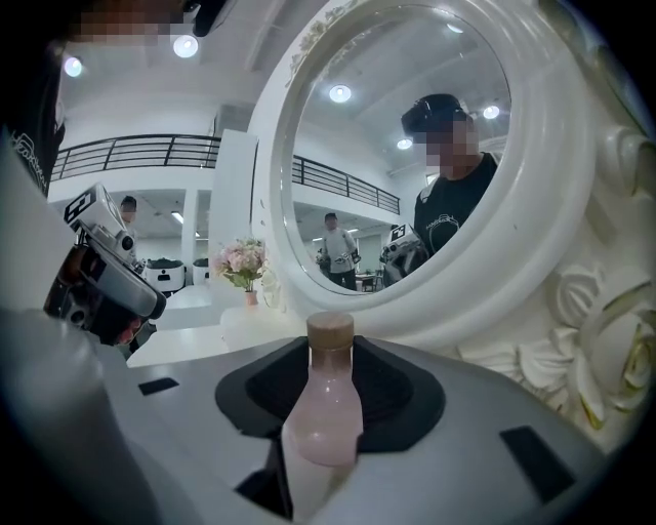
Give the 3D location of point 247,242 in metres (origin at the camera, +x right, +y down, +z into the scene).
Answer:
(-0.284, -0.071, 0.509)

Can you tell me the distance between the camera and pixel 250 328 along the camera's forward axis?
0.31 m

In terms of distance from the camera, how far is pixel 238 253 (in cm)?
41.2

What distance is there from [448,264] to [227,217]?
1.01m

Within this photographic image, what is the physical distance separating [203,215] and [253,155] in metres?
2.27

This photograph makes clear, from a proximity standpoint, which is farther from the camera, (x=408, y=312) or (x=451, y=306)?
(x=408, y=312)

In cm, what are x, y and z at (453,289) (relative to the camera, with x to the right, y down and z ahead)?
(6.8, 1.5, 7.0)

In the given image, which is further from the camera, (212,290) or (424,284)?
(212,290)

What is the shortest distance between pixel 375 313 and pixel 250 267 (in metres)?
0.42

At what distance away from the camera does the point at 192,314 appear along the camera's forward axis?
69.6 cm

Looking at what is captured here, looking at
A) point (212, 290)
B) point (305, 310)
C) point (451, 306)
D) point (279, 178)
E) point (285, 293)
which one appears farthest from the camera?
point (212, 290)

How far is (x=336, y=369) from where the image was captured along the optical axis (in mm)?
99

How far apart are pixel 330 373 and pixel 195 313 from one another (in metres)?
0.99

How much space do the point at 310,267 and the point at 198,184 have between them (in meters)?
3.24

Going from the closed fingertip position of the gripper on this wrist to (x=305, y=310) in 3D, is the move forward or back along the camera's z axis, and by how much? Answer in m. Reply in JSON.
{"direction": "forward", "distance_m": 0.112}

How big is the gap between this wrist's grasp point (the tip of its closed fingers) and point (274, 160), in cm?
44.0

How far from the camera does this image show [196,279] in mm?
1673

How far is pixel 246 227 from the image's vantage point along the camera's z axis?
0.86m

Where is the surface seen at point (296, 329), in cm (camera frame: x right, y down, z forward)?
(-5.9, 12.5, 27.4)

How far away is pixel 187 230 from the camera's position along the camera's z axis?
203.1cm

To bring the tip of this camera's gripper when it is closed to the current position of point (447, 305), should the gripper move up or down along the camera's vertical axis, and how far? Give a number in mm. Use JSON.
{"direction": "up", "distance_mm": 29}

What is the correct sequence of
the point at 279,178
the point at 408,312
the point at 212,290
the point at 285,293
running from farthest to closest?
the point at 212,290 → the point at 279,178 → the point at 285,293 → the point at 408,312

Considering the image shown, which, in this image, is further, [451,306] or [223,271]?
[223,271]

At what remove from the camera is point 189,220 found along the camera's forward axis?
205.3cm

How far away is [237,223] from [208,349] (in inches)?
28.25

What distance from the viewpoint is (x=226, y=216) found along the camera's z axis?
31.23 inches

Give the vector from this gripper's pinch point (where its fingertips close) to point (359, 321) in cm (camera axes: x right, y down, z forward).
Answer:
(3.3, -0.3, 2.0)
